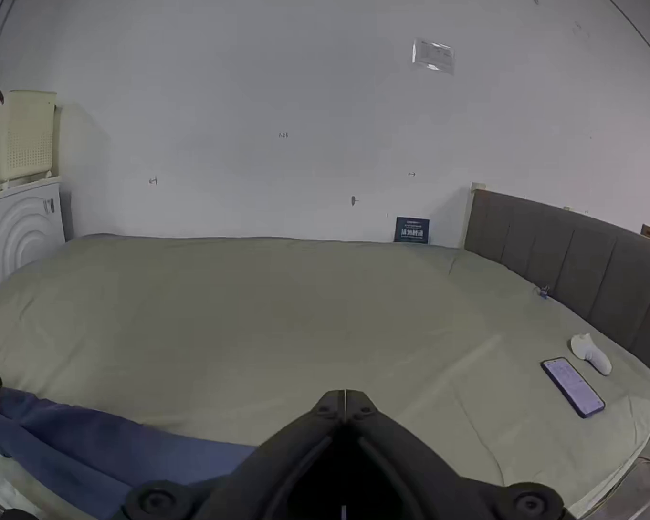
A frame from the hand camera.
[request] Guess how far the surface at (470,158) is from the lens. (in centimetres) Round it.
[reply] 119cm or so.
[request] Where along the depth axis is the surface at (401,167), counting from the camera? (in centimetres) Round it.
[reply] About 119cm from the camera.
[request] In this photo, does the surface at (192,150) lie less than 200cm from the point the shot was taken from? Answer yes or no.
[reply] yes
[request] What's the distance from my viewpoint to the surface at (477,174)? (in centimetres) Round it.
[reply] The depth is 121cm.
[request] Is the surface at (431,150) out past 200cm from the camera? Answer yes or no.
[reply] no
